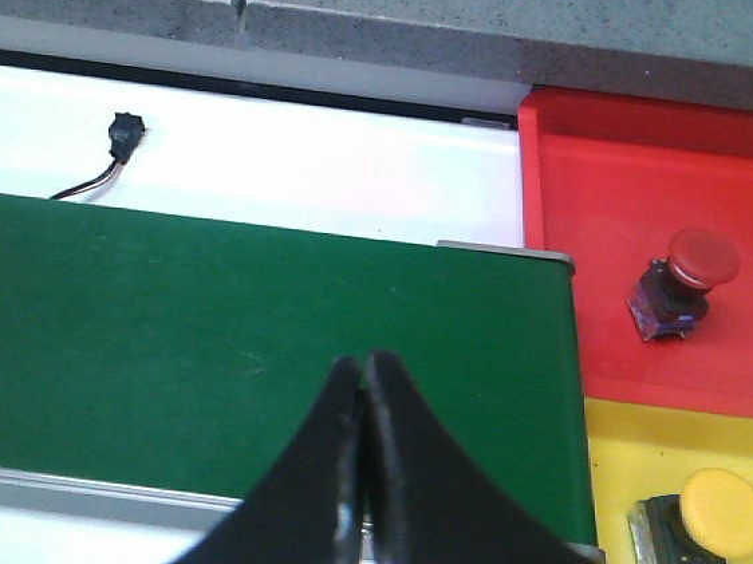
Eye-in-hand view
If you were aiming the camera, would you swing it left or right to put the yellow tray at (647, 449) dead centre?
Right.
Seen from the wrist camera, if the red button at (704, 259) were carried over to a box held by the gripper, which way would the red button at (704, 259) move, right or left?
Left.
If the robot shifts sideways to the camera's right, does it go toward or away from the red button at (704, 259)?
Toward.
